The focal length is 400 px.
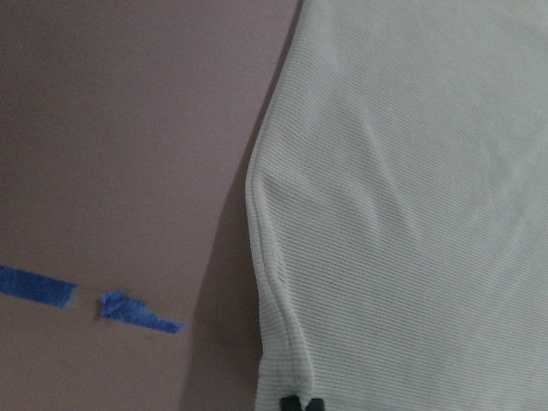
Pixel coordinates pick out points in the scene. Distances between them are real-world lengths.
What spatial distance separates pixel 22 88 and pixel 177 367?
0.133 metres

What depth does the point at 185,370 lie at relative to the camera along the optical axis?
176 millimetres

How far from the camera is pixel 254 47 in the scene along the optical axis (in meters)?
0.202

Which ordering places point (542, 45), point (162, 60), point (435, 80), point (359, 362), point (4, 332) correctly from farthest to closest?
point (542, 45) → point (435, 80) → point (359, 362) → point (162, 60) → point (4, 332)

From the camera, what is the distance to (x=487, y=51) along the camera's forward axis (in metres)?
0.274

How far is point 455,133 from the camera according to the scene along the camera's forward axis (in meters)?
0.255

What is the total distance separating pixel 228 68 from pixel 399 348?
176mm

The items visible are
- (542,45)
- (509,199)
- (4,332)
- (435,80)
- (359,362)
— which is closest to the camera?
(4,332)

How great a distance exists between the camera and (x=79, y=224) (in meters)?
0.164

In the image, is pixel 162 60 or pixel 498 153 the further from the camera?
pixel 498 153

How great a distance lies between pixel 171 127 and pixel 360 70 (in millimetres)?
114

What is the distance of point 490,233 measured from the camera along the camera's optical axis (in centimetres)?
26.1

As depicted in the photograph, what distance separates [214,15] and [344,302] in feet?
0.524

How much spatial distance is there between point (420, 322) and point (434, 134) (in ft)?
0.375

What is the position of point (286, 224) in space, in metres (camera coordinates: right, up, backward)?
(0.006, -0.009, -0.200)

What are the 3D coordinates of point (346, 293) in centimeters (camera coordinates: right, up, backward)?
(3.8, -4.5, -21.2)

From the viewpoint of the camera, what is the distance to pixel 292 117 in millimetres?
206

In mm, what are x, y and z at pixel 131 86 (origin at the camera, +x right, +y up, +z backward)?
(-63, 54, -176)

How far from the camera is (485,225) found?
10.20 inches

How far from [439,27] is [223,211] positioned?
0.619ft

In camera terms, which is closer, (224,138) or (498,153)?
(224,138)

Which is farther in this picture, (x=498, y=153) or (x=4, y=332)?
(x=498, y=153)

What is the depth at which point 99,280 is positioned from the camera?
165mm
